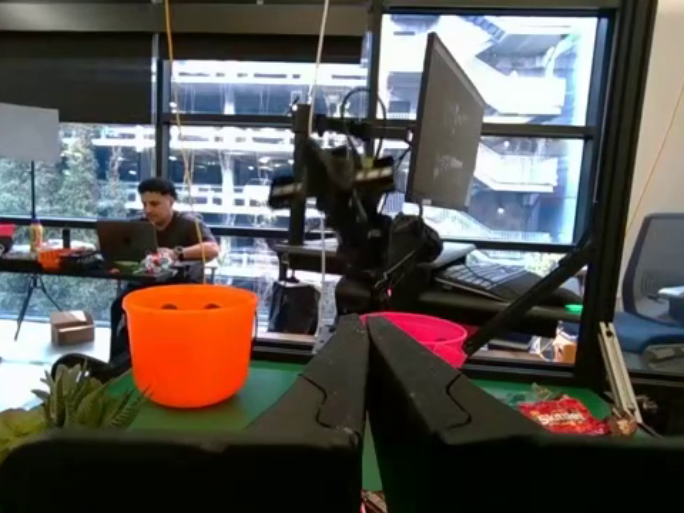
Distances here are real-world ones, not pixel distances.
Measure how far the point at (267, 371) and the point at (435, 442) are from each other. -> 0.7 m
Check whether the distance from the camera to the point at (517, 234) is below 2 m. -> no
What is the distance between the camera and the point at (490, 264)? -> 1.4 m
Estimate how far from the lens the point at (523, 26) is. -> 3.3 m
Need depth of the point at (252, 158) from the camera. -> 3.4 m
